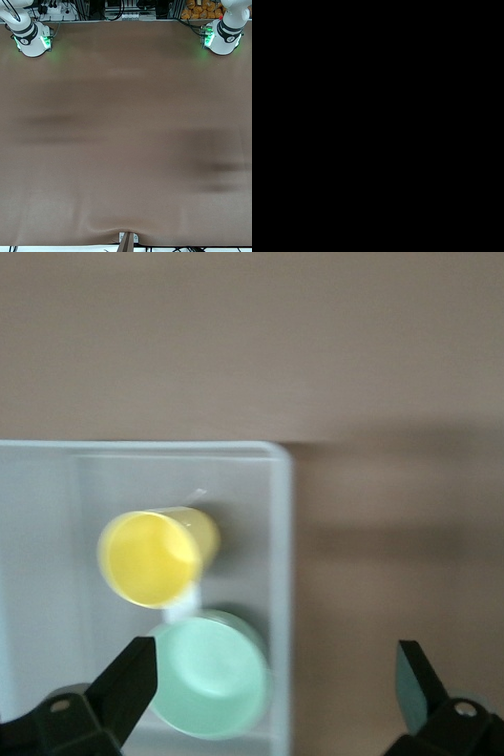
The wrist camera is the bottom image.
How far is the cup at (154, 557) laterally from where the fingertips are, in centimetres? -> left 11.8
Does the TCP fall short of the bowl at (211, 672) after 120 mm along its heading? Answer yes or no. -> yes
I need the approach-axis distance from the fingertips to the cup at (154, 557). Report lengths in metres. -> 0.182
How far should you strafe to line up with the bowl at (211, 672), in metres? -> left 0.082
